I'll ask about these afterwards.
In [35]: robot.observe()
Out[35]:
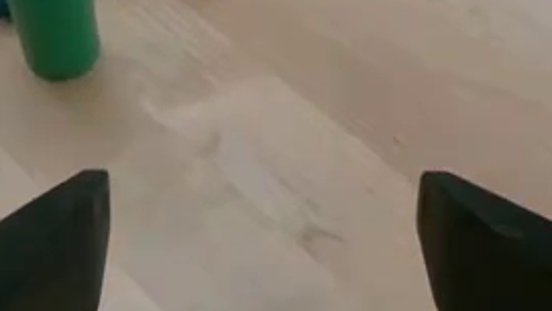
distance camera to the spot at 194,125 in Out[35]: 247mm
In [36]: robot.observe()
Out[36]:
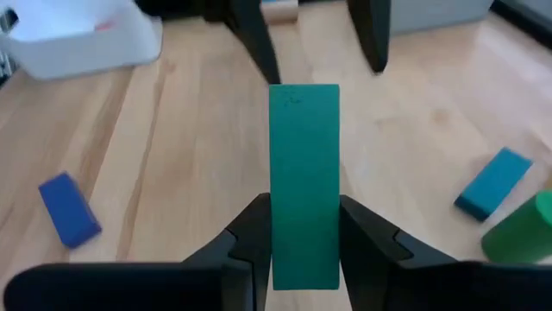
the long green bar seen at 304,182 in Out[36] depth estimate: 97mm
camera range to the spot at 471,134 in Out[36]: 270mm
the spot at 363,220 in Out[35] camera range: 240mm
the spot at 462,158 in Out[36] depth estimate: 253mm
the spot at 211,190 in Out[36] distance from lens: 251mm
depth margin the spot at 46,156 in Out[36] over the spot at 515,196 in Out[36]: 70mm
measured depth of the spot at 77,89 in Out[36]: 372mm
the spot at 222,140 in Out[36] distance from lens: 290mm
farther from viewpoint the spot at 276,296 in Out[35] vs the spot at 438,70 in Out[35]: the spot at 438,70 in Out[35]
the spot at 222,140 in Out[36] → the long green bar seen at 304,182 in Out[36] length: 207mm
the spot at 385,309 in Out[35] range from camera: 228mm
